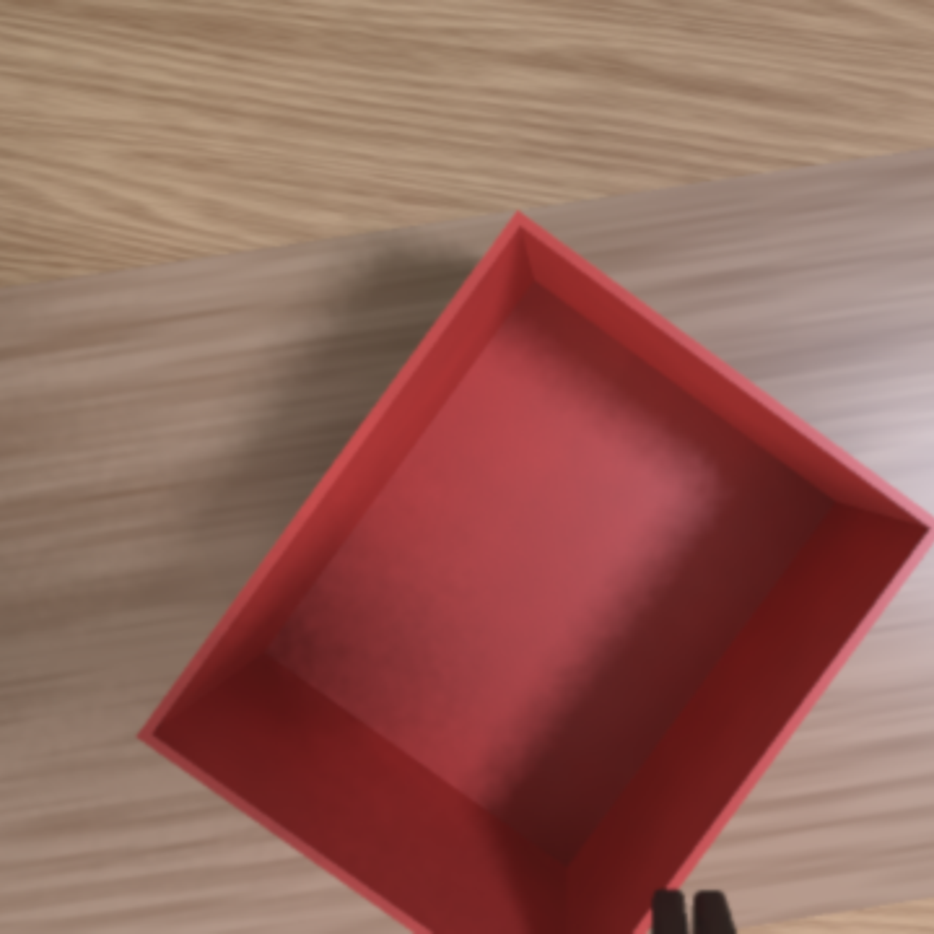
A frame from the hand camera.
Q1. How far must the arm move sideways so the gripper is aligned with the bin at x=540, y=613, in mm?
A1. 30 millimeters to the left

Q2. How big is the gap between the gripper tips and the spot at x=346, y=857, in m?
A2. 0.107 meters

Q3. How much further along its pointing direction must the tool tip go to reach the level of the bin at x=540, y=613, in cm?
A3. 16.0 centimeters

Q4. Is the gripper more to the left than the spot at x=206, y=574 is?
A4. nope

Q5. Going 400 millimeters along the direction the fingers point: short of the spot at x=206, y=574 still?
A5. nope

